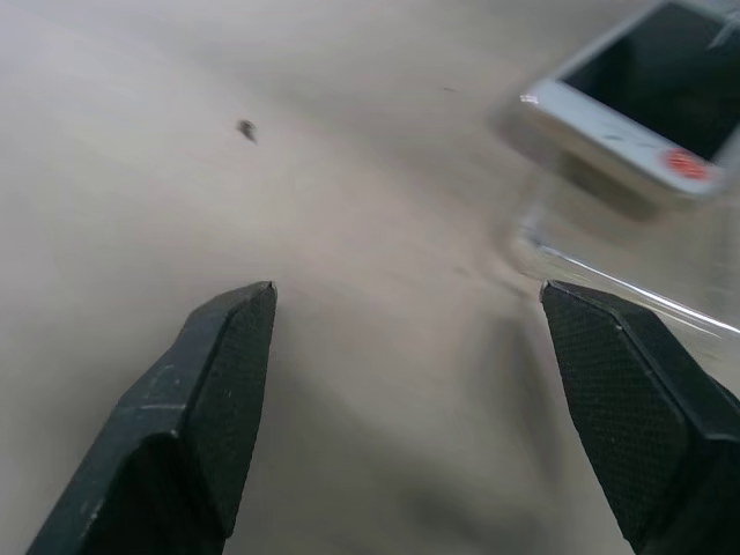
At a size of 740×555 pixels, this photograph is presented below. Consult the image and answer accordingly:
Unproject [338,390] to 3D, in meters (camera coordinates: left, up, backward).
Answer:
(0.007, -0.024, -0.096)

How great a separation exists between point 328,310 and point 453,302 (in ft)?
0.10

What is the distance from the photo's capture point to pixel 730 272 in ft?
0.40

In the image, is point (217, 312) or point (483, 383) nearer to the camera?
point (217, 312)

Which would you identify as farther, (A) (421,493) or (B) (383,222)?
(B) (383,222)

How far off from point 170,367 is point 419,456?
2.01 inches

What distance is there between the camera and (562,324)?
9.4 centimetres

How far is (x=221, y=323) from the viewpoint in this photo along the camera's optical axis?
0.238ft

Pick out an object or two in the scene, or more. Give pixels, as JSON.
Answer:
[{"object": "clear plastic phone case", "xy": [626, 291]}]

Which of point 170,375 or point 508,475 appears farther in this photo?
point 508,475

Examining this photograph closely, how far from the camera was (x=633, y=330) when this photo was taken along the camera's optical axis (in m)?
0.07

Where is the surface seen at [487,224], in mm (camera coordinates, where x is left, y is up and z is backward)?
(-32, 15, -127)

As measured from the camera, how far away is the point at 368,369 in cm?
10.0

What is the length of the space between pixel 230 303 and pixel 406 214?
0.06m

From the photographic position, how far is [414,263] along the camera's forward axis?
0.386ft

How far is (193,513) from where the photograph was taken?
6.4 centimetres

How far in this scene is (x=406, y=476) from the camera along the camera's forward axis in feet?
0.29

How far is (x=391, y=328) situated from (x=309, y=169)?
5.5cm
